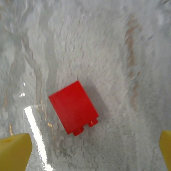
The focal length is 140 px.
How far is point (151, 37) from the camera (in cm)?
17.6
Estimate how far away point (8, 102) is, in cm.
15.4
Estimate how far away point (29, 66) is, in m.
0.163
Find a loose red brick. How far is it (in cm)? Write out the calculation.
Pixel: (73, 106)
Endpoints: (63, 88), (83, 125)
Apparent size = sqrt((83 - 63)^2 + (125 - 88)^2) = 42 px
True size ≈ 3.8 cm
Distance from the camera = focal length * true size / apparent size = 140 * 3.8 / 42 = 12.7 cm
